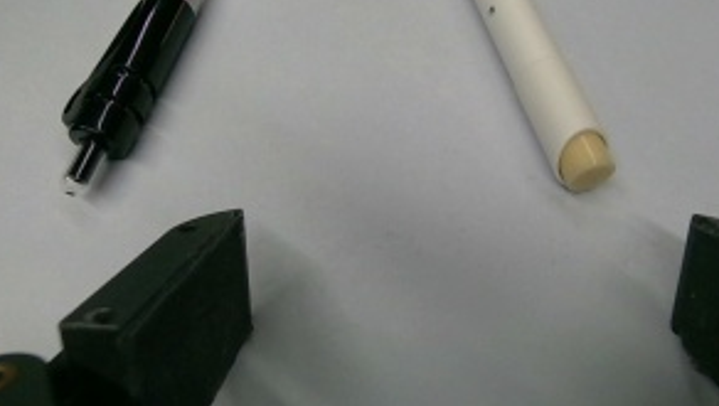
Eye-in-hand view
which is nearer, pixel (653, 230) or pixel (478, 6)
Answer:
Pixel (653, 230) is nearer the lens.
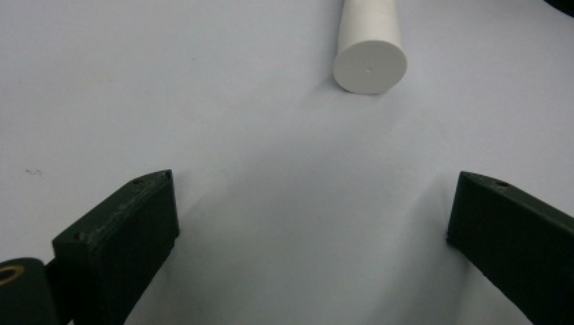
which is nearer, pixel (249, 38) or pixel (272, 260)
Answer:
Pixel (272, 260) is nearer the lens.
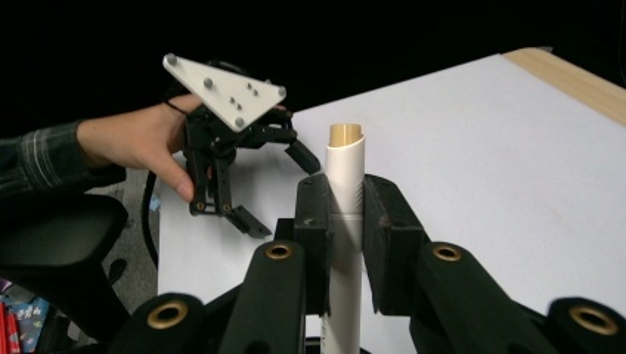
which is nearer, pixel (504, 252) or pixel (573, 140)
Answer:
Pixel (504, 252) is nearer the lens.
